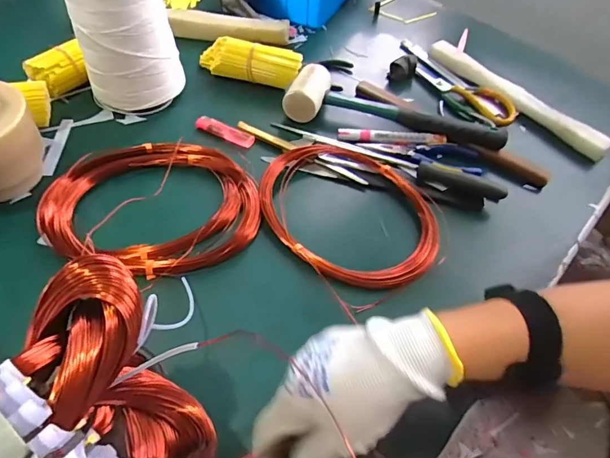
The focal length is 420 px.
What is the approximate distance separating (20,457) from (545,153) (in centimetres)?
64.8

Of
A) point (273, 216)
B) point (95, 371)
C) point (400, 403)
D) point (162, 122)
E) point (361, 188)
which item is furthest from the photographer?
point (162, 122)

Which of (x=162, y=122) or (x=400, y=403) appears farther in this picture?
(x=162, y=122)

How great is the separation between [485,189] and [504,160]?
71 millimetres

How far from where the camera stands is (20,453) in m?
0.147

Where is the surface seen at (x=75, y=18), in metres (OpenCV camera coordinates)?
(-0.256, -0.234, 0.474)

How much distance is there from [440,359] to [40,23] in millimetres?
955

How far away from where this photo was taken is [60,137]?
528mm

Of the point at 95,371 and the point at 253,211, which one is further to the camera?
the point at 253,211

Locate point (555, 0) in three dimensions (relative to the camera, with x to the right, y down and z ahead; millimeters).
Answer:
(517, -472, 861)

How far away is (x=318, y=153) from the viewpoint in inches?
20.85

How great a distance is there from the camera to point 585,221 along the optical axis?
50.0 cm

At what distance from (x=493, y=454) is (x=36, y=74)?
1.246 m

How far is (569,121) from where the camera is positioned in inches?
22.81

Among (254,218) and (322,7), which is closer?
(254,218)

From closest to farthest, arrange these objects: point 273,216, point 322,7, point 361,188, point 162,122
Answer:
point 273,216 → point 361,188 → point 162,122 → point 322,7

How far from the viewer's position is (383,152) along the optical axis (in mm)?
534

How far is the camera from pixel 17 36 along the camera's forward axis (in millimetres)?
822

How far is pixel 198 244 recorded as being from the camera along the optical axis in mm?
451

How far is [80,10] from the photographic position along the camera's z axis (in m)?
0.464

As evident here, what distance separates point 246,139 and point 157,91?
136 millimetres

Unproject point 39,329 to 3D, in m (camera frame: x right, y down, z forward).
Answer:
(-0.142, 0.054, 0.226)

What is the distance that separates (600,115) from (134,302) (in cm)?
82.1
